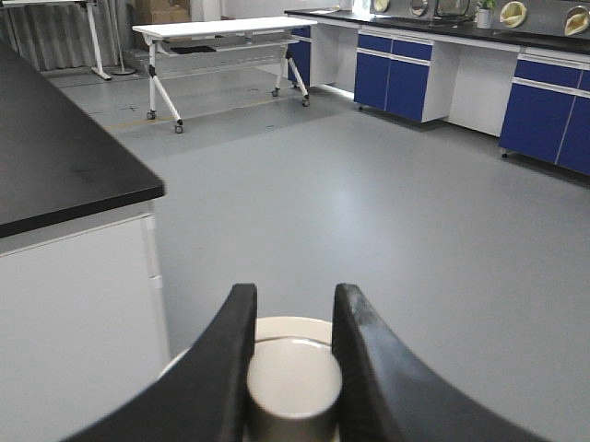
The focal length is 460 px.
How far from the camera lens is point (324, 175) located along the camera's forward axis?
2835 millimetres

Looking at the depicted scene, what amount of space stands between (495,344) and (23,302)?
1.41 meters

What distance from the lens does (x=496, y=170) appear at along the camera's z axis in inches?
115.39

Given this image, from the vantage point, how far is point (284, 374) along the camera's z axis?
0.09 metres

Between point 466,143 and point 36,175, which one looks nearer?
point 36,175

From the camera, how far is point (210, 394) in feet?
0.24

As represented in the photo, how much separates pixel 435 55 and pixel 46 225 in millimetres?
3134

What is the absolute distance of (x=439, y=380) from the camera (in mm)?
78

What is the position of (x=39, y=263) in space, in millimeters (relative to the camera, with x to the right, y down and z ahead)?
(-460, 108, 833)

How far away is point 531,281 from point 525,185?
1.02 metres

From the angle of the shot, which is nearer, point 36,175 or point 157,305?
point 36,175

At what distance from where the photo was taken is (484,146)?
330.5 centimetres

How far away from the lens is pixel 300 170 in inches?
114.31

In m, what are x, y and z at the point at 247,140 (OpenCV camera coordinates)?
(-0.344, -0.477, 3.389)

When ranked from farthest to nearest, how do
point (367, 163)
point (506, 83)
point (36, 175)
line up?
point (506, 83)
point (367, 163)
point (36, 175)

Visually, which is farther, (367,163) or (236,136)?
(236,136)

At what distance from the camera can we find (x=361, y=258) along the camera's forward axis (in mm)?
2032

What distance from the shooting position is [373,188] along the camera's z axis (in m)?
2.68

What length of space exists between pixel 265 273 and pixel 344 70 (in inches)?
124.60

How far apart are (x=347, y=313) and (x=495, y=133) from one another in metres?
3.71

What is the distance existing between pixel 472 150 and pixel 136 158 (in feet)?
9.09

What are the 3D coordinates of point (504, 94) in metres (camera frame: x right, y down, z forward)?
(1.508, -0.790, 3.292)

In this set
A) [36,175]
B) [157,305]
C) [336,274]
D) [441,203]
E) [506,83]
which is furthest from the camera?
[506,83]
